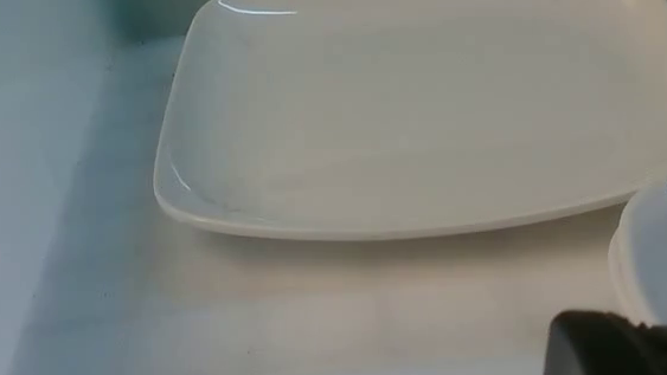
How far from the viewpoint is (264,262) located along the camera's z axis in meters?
0.408

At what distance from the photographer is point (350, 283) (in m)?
0.392

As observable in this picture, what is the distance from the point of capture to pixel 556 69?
1.606 feet

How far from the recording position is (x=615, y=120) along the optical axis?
0.450 meters

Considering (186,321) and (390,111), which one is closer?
(186,321)

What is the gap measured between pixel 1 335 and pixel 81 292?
1.59 inches

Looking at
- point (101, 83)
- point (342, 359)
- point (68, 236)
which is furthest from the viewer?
point (101, 83)

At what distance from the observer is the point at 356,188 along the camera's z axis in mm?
434

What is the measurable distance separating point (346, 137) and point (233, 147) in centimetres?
4.9

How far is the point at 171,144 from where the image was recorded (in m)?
0.455

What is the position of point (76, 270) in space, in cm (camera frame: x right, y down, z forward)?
(-10.2, 3.3, 41.9)

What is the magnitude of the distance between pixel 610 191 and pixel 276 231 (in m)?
0.122

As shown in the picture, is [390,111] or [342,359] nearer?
[342,359]

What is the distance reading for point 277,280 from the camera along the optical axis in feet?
1.306

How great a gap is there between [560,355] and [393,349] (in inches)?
10.02

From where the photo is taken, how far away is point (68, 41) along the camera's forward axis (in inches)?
19.76

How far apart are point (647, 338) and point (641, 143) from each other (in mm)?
335

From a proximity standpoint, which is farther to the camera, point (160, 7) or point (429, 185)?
point (160, 7)

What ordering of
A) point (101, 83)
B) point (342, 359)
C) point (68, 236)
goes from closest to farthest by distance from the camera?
1. point (342, 359)
2. point (68, 236)
3. point (101, 83)

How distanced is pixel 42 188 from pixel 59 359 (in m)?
0.089

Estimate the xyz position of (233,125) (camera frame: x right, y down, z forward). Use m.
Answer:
(-0.045, -0.028, 0.481)

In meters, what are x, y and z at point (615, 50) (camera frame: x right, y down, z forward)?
(0.125, -0.062, 0.490)

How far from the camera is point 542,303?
0.372 meters
